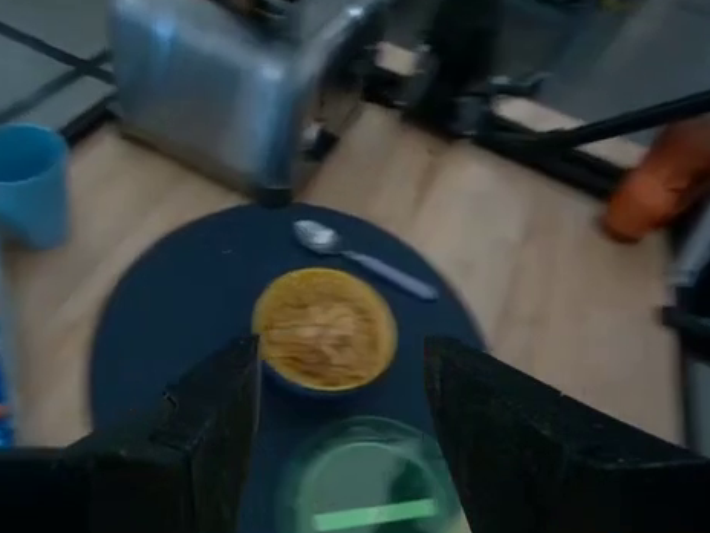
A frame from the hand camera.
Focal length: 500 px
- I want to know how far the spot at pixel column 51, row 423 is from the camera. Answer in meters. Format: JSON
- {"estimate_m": 0.372}
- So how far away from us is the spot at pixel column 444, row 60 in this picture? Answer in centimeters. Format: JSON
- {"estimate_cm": 70.2}
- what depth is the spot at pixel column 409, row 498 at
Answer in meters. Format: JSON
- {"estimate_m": 0.412}
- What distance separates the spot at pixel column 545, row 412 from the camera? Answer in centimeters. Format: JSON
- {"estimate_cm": 7.1}
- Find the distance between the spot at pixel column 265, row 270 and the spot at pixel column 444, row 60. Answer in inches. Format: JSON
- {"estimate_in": 16.0}
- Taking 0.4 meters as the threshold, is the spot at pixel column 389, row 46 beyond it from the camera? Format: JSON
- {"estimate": true}
